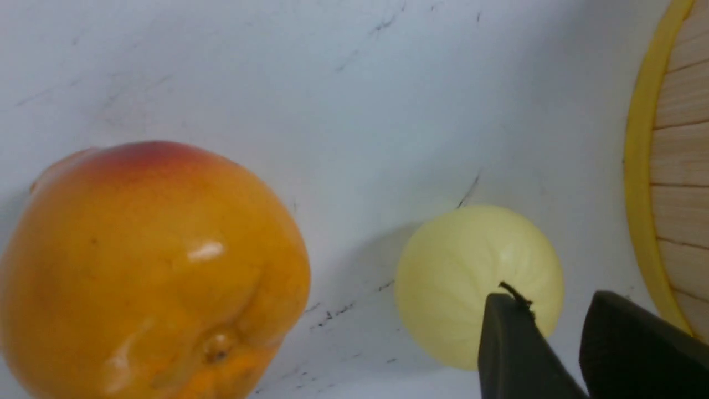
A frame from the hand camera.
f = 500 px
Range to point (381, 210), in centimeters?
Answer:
I'd say 18.2 cm.
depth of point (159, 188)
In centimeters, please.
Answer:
Approximately 11.8 cm.
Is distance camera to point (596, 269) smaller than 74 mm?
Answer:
no
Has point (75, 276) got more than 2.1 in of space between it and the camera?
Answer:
yes
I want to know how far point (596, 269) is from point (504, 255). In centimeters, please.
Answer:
It's about 5.5 cm.
